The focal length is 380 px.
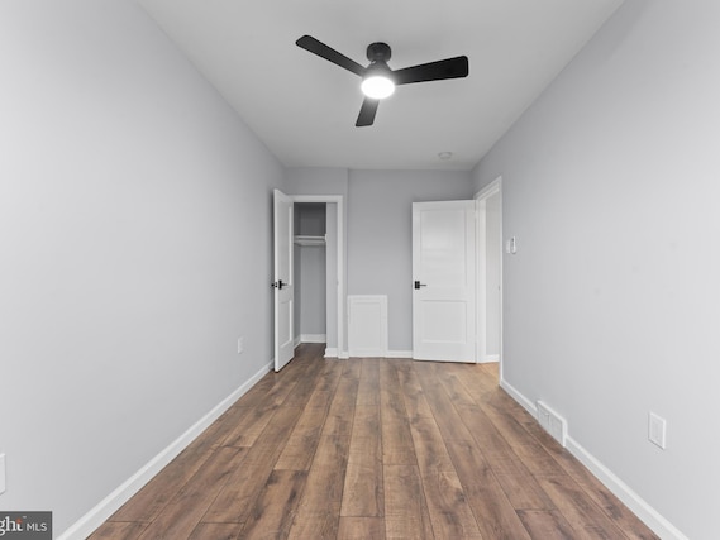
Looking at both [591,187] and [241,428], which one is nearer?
[591,187]

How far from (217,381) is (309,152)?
2.55 m

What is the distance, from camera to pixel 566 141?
7.78 feet

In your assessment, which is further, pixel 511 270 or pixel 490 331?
pixel 490 331

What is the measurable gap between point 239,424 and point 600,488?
2.21 metres

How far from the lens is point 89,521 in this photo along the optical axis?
5.19ft

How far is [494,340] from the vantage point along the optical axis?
181 inches

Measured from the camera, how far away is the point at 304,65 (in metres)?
2.45

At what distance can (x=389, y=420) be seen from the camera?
9.06 feet

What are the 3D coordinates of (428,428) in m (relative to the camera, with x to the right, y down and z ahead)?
(0.48, 1.10, 2.62)

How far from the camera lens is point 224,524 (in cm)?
163

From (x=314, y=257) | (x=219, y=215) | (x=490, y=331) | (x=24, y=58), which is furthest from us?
(x=314, y=257)

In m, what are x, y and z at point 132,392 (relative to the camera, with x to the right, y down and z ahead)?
(-1.10, 0.59, 1.87)

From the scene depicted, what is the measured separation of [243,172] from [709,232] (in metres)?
3.14

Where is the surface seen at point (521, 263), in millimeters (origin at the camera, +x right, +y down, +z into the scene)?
(1330, -52, 3080)

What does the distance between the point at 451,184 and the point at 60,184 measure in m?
4.17

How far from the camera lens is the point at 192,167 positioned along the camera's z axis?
2460 mm

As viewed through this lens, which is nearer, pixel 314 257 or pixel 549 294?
pixel 549 294

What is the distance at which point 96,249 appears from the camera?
5.37 feet

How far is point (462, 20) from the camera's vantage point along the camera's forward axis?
2.02 m

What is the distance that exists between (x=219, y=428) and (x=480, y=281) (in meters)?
3.17

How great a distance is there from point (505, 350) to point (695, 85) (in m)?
2.50

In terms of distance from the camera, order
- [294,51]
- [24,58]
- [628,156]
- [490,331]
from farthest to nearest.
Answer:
[490,331], [294,51], [628,156], [24,58]
